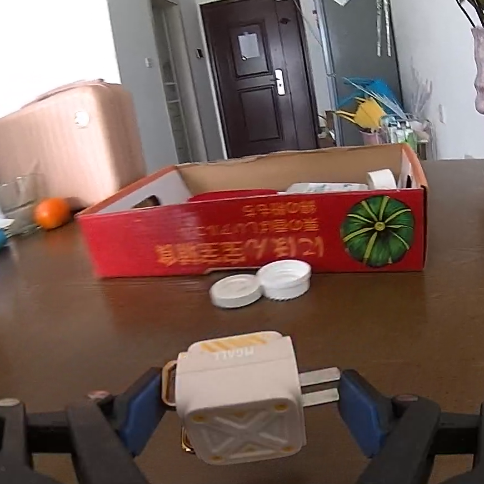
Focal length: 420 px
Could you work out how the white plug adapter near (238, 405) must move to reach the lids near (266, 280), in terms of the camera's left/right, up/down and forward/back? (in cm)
1.4 right, 3.6 up, 19.9 forward
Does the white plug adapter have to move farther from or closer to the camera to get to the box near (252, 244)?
farther
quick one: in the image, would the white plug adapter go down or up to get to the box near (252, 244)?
up
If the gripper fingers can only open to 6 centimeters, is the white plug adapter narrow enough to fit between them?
Yes
